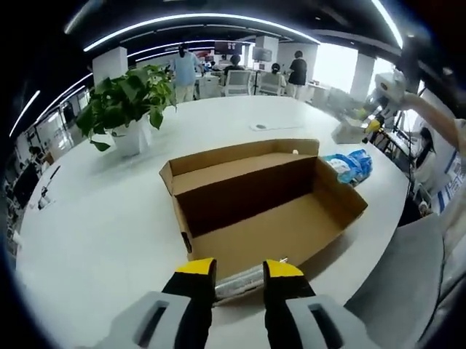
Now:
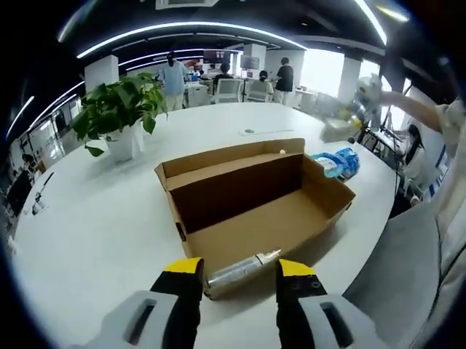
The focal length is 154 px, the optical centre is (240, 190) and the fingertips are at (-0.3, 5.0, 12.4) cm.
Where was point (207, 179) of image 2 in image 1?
[216, 183]
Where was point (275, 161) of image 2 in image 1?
[288, 164]
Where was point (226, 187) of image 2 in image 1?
[235, 191]
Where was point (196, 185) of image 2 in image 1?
[204, 189]
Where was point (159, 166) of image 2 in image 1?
[165, 166]
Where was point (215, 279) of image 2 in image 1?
[221, 285]
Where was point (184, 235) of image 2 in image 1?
[190, 244]
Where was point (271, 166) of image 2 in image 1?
[283, 169]
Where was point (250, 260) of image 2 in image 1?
[255, 269]
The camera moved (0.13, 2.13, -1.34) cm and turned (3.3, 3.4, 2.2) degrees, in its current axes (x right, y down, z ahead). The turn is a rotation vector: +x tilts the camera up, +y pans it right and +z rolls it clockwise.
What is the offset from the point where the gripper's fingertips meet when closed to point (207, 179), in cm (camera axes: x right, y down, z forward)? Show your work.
Same point in image 1: (216, 183)
Lens distortion: small
With the camera's turn undone = (216, 183) rotated by (-3.3, -3.4, -2.2) degrees = (206, 193)
Parallax in y = 193 - 179 = 14 px
Pixels from centre = 193 - 190 = 3 px
Depth = (focal length * move down - pixels from centre * move ahead) / parallax = (154 * 2.13 - 3 * (-1.34)) / 14 = (328.02 - (-4.02)) / 14 = 332.04 / 14 = 23.7 cm
Right of the camera = (x - centre x) * depth / focal length = (207 - 240) * 23.7 / 154 = -5.1 cm
Down from the camera = (y - centre y) * depth / focal length = (179 - 190) * 23.7 / 154 = -1.7 cm
From the fingertips = (right, down, depth) - fingertips = (-5.1, -1.7, 23.7) - (-0.3, 5.0, 12.4) = (-4.8, -6.7, 11.3) cm
Would the fingertips close on that exact spot? no
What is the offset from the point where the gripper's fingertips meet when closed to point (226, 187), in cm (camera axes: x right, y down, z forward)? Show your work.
Same point in image 1: (235, 191)
Lens distortion: small
With the camera's turn undone = (235, 191) rotated by (-3.3, -3.4, -2.2) degrees = (226, 200)
Parallax in y = 200 - 187 = 13 px
Pixels from centre = 200 - 190 = 10 px
Depth = (focal length * move down - pixels from centre * move ahead) / parallax = (154 * 2.13 - 10 * (-1.34)) / 13 = (328.02 - (-13.4)) / 13 = 341.42 / 13 = 26.3 cm
Right of the camera = (x - centre x) * depth / focal length = (226 - 240) * 26.3 / 154 = -2.4 cm
Down from the camera = (y - centre y) * depth / focal length = (187 - 190) * 26.3 / 154 = -0.5 cm
From the fingertips = (right, down, depth) - fingertips = (-2.4, -0.5, 26.3) - (-0.3, 5.0, 12.4) = (-2.1, -5.5, 13.9) cm
Would the fingertips close on that exact spot? no
